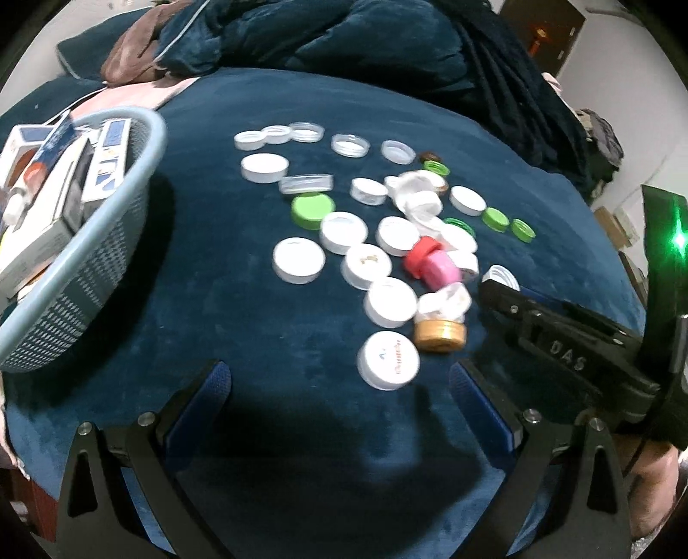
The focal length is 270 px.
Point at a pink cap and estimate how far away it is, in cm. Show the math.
Location: (438, 270)
Edges: (427, 256), (448, 284)
Span in the image = √((448 - 427)² + (284 - 256)²) = 35 px
Real span ≈ 2.3 cm
Distance = focal length × real span / span in the image = 270 × 2.3 / 35 = 17.7 cm
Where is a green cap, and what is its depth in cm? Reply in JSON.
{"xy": [309, 208], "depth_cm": 18.2}
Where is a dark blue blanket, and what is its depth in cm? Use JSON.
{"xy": [314, 465], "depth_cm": 10.5}
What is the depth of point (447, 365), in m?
0.148
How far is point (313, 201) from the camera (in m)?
0.187
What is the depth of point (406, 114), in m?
0.413
